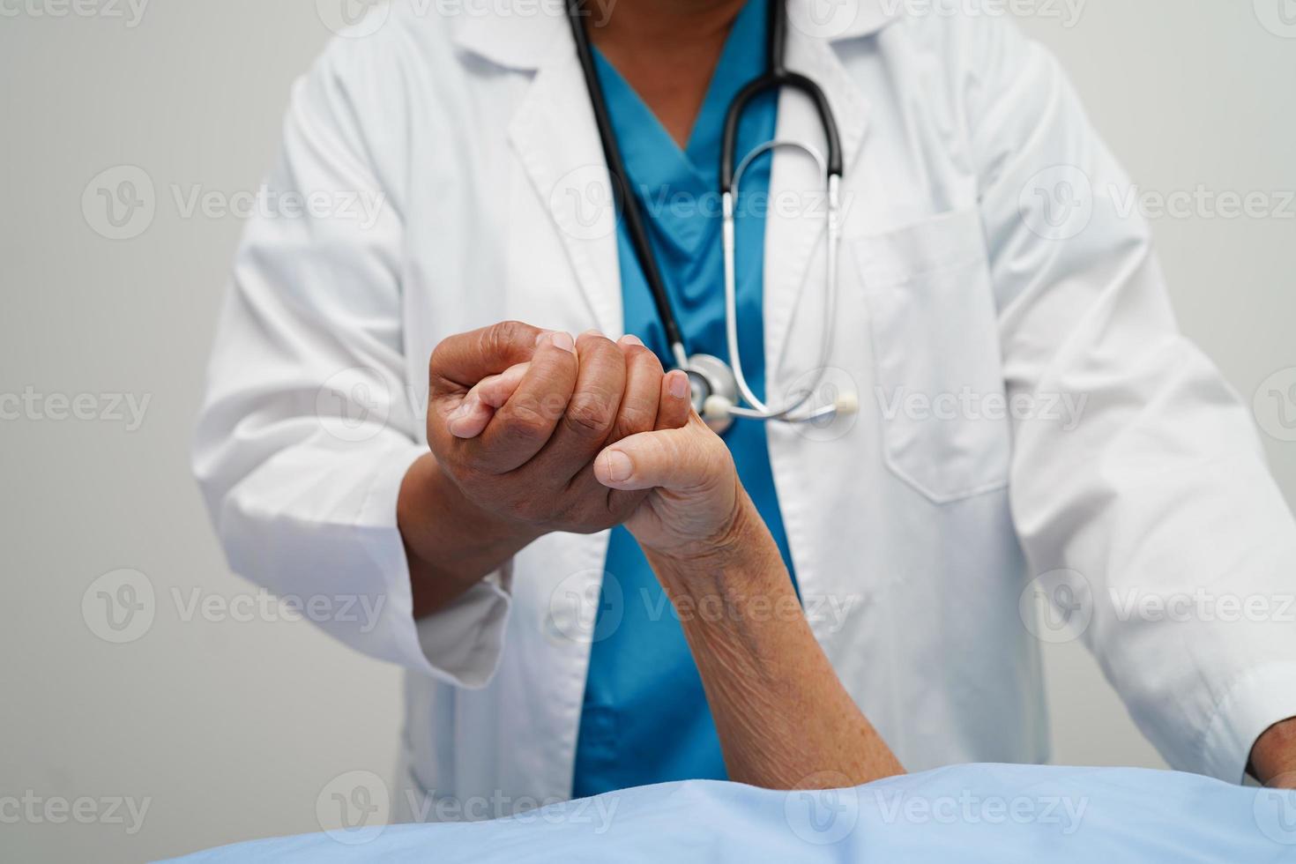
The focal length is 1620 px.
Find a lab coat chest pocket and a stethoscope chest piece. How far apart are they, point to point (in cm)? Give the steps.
Lab coat chest pocket: at (936, 355), depth: about 92.1 cm
Stethoscope chest piece: at (711, 390), depth: about 87.3 cm
Gap across the image: about 13.1 cm
Depth gap = 92.1 - 87.3 = 4.8 cm
Total distance = sqrt(gap across the image^2 + depth gap^2) = sqrt(13.1^2 + 4.8^2) = 14.0 cm
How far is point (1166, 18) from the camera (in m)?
1.229
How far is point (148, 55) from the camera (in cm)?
118.2
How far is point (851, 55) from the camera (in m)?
0.975
